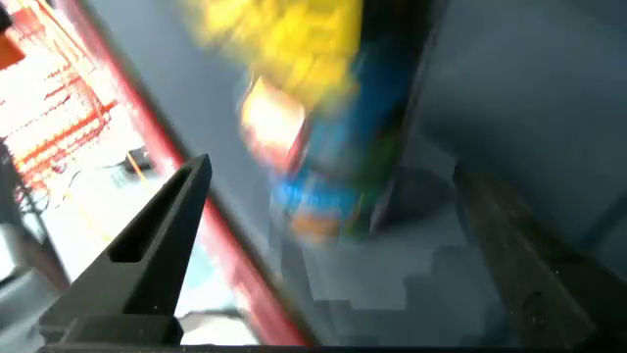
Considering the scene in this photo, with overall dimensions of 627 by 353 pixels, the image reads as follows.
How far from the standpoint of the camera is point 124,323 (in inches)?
2.41

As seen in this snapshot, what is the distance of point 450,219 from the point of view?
18.4 centimetres

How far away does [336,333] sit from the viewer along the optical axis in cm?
15.8

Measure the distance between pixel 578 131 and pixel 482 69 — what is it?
3.02 inches

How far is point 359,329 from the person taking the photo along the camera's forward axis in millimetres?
158

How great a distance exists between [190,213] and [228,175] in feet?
0.359

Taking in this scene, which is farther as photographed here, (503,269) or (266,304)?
(266,304)

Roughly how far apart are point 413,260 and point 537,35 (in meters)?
0.214

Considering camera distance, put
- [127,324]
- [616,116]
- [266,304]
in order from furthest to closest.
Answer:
[616,116]
[266,304]
[127,324]

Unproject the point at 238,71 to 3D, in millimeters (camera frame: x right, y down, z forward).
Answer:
(-57, -81, 246)

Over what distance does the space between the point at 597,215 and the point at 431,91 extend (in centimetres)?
12.4

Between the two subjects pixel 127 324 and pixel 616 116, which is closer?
pixel 127 324

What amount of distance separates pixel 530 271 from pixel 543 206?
0.130 meters

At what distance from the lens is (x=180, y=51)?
26.6 cm

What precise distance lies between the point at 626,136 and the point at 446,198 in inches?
4.93

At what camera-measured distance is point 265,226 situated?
19.0cm

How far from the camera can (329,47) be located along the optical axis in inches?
2.84

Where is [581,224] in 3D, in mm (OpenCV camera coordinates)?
(150, 27, 177)

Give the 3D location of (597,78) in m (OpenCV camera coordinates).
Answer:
(0.202, -0.069, 0.226)

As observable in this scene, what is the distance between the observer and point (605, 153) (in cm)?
19.7

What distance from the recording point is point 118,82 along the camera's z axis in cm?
25.8

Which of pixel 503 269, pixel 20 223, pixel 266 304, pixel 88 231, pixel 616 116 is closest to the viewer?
pixel 503 269

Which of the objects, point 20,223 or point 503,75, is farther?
point 20,223
